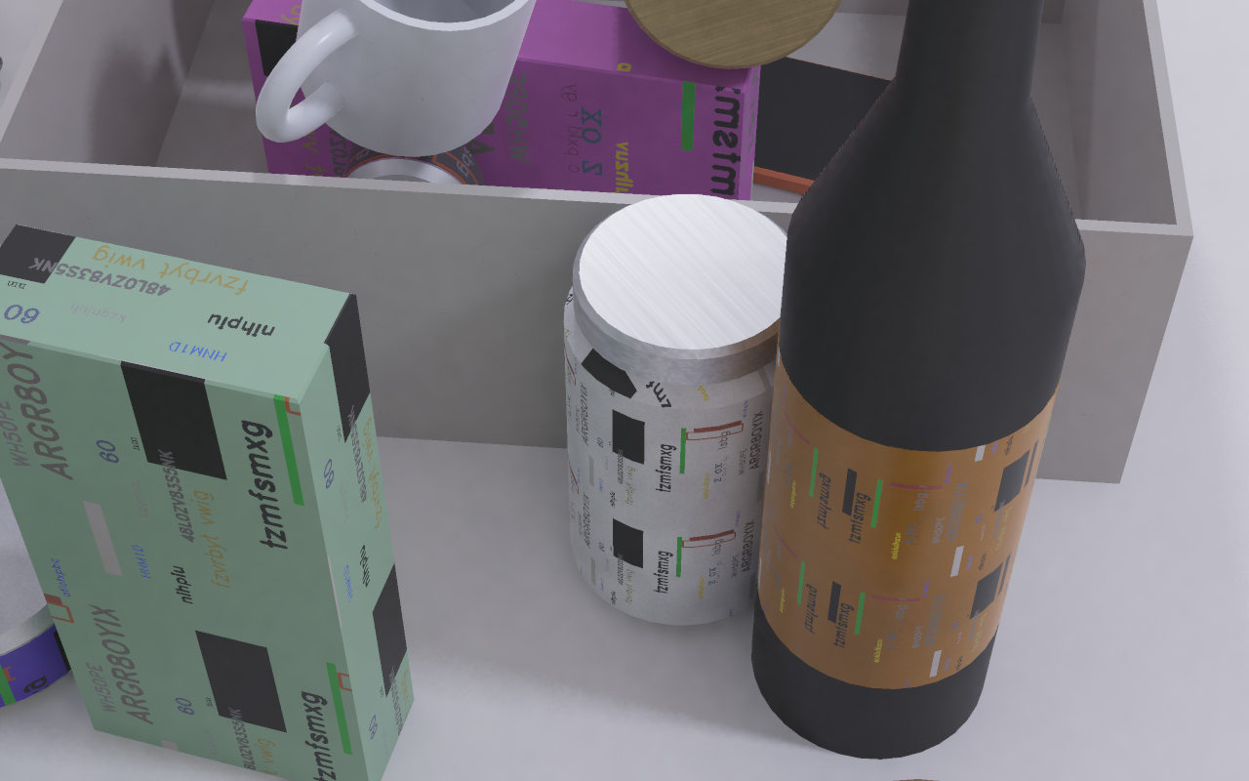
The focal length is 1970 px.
camera to the jar at (x=672, y=404) distance pls
(1) 0.301 m (2) 0.564 m
Answer:
2
Who's farther from the camera here, the box at (x=204, y=504) or the mug at (x=395, y=72)?
(1) the box (2) the mug
Answer:
2
Give the 3D distance separating the spot at (x=785, y=537) and the box at (x=204, y=504).
(1) 0.035 m (2) 0.164 m (3) 0.016 m (4) 0.075 m
Answer:
2
